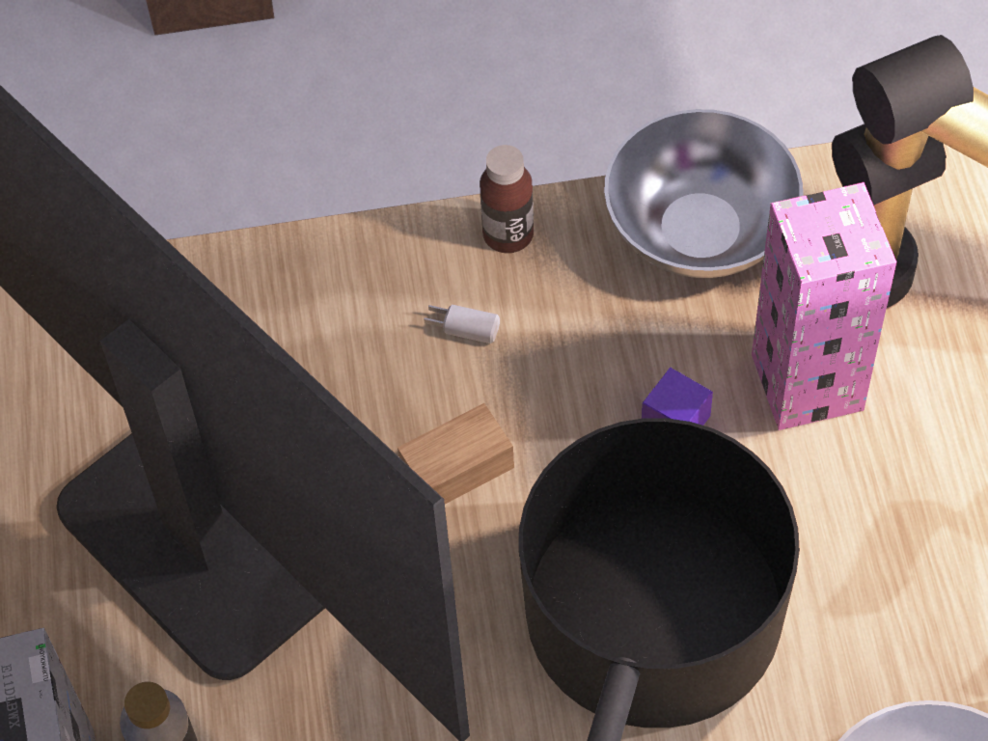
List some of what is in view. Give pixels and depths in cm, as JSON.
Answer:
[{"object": "block", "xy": [460, 453], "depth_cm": 173.6}, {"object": "pot", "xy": [656, 572], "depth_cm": 171.3}]

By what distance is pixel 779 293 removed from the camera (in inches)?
65.80

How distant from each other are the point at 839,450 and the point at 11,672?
66.6 centimetres

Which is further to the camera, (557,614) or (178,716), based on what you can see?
(557,614)

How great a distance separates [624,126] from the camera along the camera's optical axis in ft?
9.926

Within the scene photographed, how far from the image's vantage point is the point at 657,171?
1.890m

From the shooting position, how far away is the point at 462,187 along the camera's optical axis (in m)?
2.982

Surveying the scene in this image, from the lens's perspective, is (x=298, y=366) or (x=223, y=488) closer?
(x=298, y=366)

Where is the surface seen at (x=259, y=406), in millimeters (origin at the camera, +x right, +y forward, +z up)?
(-147, 1412, -23)

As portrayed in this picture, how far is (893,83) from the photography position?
159.4cm

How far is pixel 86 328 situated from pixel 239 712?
0.306m

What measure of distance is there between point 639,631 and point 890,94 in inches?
17.23

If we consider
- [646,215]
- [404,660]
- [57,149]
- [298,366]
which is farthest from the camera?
[646,215]

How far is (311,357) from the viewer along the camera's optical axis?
5.995 ft

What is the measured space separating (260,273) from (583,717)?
1.558ft

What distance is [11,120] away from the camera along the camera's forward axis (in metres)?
1.432

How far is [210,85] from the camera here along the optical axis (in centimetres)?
308.5

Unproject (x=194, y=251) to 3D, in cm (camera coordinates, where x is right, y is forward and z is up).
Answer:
(-25.1, 188.5, 10.0)
